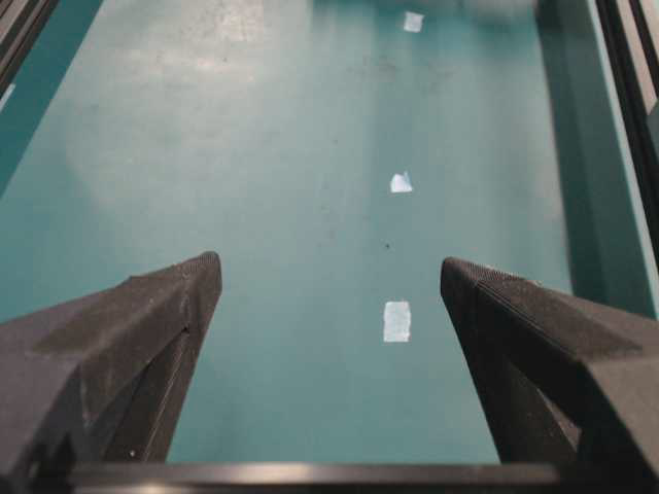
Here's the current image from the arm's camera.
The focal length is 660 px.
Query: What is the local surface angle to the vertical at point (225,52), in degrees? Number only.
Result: 90
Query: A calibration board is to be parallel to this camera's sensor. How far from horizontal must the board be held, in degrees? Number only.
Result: 36
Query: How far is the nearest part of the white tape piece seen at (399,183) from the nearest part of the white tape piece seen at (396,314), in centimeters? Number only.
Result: 5.8
